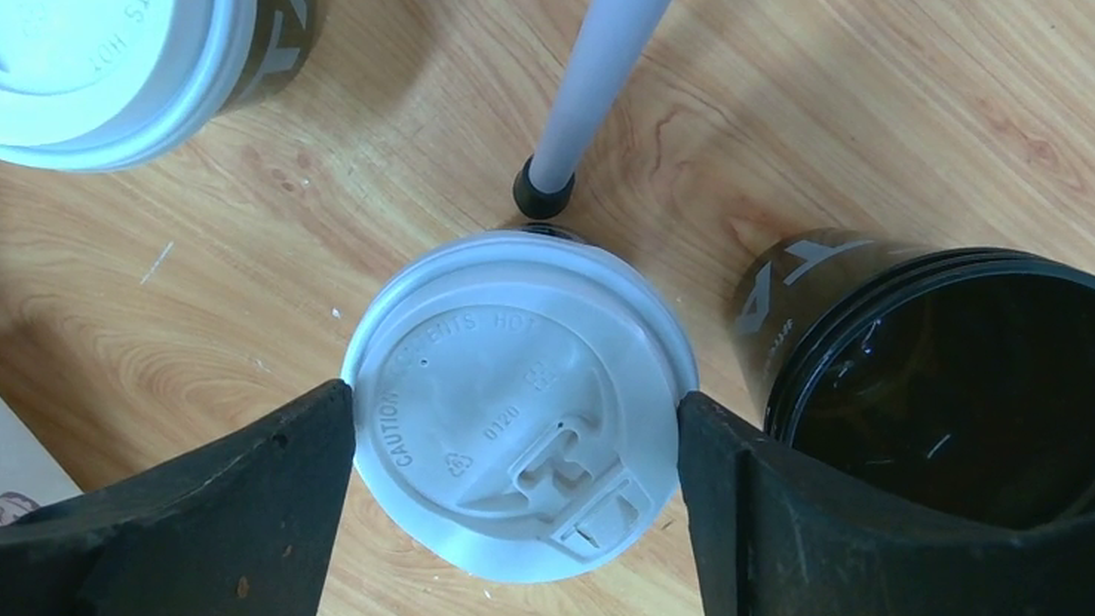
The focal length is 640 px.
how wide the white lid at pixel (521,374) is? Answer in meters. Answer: ~0.075 meters
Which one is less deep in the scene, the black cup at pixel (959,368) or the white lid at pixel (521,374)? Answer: the white lid
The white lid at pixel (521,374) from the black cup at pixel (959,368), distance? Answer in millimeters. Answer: ~154 millimeters
